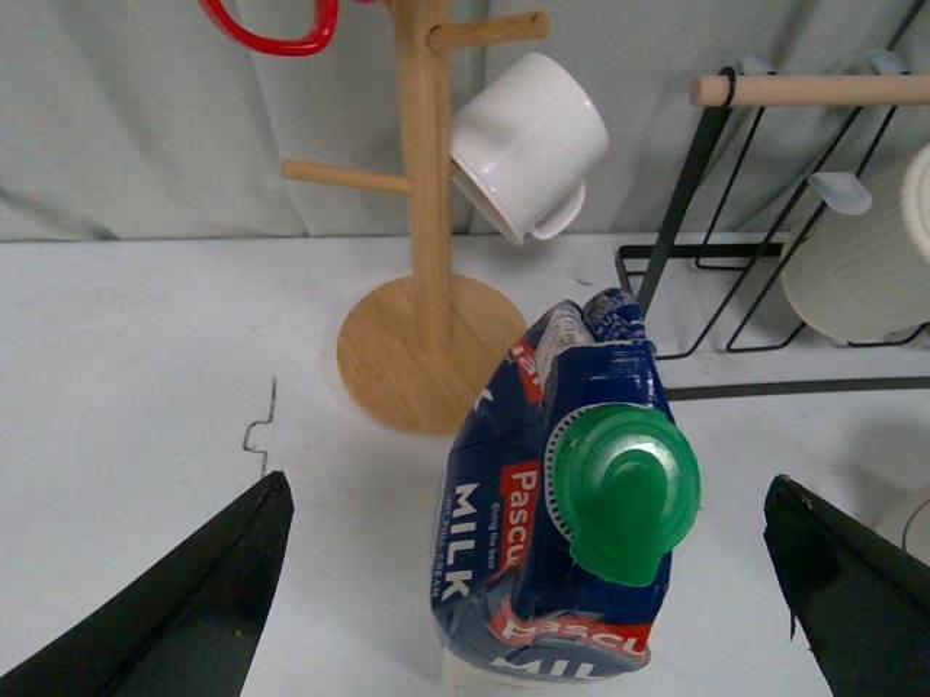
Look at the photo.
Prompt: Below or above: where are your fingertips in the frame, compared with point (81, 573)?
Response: above

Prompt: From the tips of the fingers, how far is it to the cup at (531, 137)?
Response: 8.1 in

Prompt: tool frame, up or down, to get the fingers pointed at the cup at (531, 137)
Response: up

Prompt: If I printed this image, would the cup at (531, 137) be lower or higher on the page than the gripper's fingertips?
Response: higher

